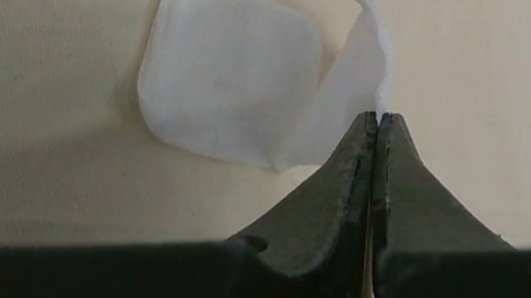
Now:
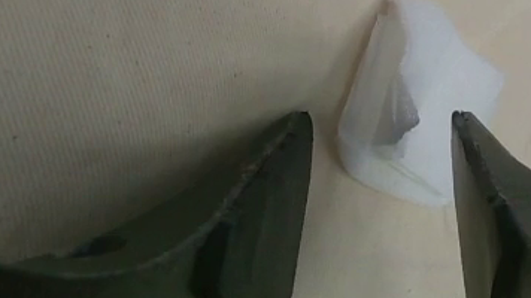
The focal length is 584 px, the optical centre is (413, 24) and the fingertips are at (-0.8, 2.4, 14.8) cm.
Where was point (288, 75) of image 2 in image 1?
[31, 31]
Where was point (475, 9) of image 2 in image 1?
out of view
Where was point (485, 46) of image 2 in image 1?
out of view
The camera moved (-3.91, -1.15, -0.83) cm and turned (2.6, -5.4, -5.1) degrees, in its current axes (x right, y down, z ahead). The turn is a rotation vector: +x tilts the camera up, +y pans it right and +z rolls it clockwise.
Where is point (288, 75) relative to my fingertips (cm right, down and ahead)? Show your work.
Same point in image 1: (31, 31)
Lens distortion: small
With the camera's turn undone = (31, 31) rotated by (-2.6, 5.4, 5.1) degrees = (105, 27)
Shift in x = 105 - 288 = -183 px
Pixels from centre = 105 - 413 = -308 px
Depth = (focal length * move right - pixels from centre * move ahead) / shift = (584 * (-3.91) - (-308) * (-0.83)) / (-183) = (-2283.44 - 255.64) / (-183) = -2539.08 / (-183) = 13.9 cm
Right of the camera = (x - centre x) * depth / focal length = (288 - 413) * 13.9 / 584 = -3.0 cm
Down from the camera = (y - centre y) * depth / focal length = (75 - 24) * 13.9 / 584 = 1.2 cm
Offset = (right, down, depth) - fingertips = (-3.0, 1.2, 13.9) - (-0.8, 2.4, 14.8) = (-2.2, -1.2, -0.9) cm
Between the fingers? maybe
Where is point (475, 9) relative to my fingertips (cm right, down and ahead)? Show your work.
Same point in image 1: out of view, so can't triangulate
Depth: about 20.3 cm
Right of the camera = (x - centre x) * depth / focal length = (475 - 413) * 20.3 / 584 = 2.2 cm
Down from the camera = (y - centre y) * depth / focal length = (9 - 24) * 20.3 / 584 = -0.5 cm
Offset = (right, down, depth) - fingertips = (2.2, -0.5, 20.3) - (-0.8, 2.4, 14.8) = (3.0, -2.9, 5.5) cm
Between the fingers? no
